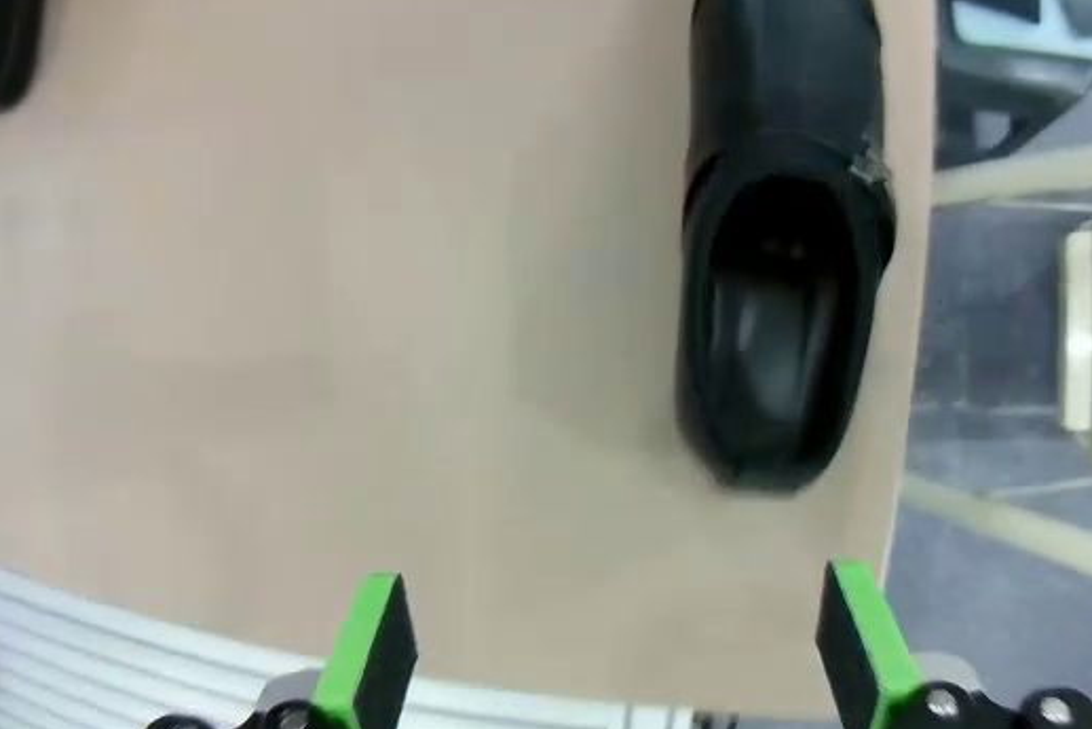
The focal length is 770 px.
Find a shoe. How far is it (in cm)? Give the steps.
Location: (780, 404)
Edges: (687, 174), (888, 182)
Size in the image = √((888 - 687)² + (182 - 174)²) = 201 px
Actual size ≈ 7.2 cm
Distance from the camera = focal length × actual size / size in the image = 770 × 7.2 / 201 = 27.6 cm
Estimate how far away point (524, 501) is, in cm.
36.1
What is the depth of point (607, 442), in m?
0.355
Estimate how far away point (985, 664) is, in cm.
125.0
